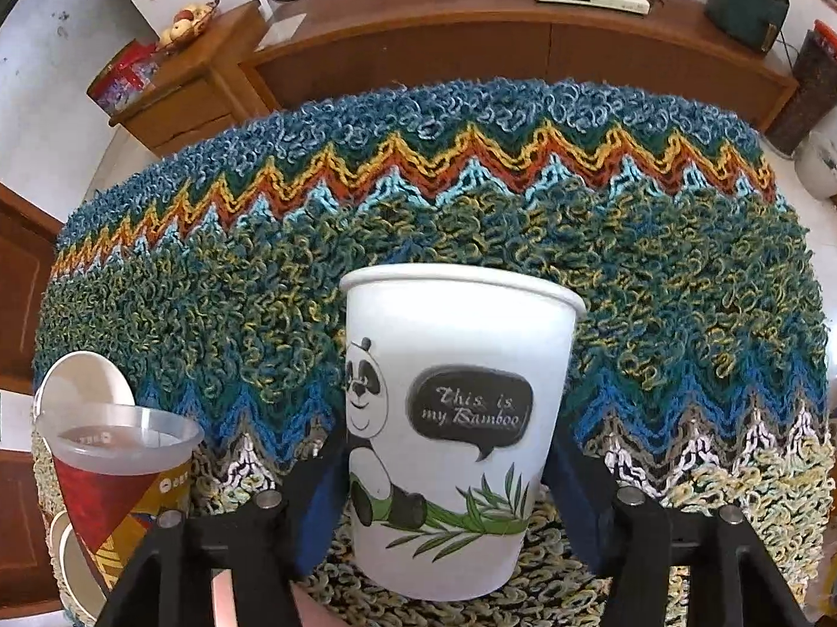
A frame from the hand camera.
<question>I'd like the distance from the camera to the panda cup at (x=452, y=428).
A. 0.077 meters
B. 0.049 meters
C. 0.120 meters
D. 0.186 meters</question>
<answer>A</answer>
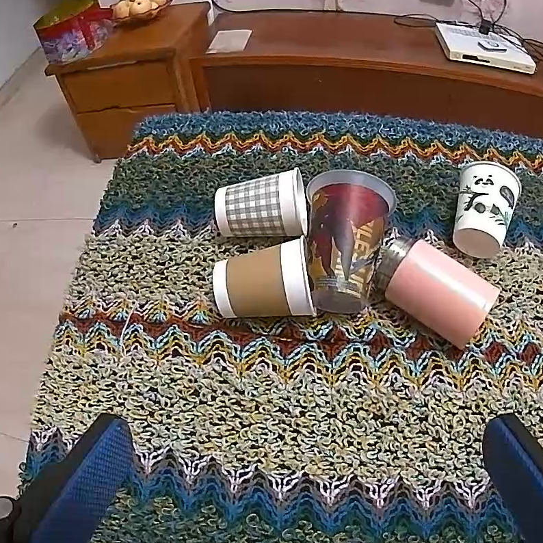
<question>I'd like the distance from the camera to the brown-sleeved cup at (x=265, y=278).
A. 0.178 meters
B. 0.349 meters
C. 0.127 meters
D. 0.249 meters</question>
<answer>B</answer>
